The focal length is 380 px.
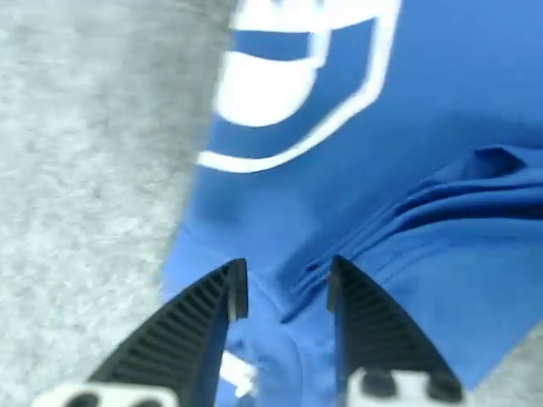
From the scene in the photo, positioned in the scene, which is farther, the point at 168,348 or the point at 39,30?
the point at 39,30

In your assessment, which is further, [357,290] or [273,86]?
[273,86]

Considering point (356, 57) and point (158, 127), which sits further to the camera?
point (158, 127)

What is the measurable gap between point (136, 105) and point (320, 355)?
126 mm

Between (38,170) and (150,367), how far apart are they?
4.81 inches

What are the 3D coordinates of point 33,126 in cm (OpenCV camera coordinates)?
(-9.9, -3.3, 16.1)

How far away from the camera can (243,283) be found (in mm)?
124

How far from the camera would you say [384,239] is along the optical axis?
14.2cm

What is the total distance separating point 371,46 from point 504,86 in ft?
0.14

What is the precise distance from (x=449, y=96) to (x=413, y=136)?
1.7 cm

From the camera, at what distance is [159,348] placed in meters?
0.09

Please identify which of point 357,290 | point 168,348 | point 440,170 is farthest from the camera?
point 440,170

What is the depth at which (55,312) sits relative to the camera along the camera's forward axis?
187 millimetres

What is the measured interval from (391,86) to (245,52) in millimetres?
51

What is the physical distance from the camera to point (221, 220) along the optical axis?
0.15 metres

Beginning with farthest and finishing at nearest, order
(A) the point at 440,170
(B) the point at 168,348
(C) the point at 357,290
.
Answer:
(A) the point at 440,170 > (C) the point at 357,290 > (B) the point at 168,348

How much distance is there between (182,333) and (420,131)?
9.9 centimetres

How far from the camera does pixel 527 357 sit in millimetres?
151

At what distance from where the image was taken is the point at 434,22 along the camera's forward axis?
121 mm

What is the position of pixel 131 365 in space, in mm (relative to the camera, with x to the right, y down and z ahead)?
(-30, 35, 83)

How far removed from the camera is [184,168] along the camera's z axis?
0.15 meters

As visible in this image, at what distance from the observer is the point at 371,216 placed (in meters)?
0.14

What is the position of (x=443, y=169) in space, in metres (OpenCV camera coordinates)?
(0.060, -0.012, 0.133)
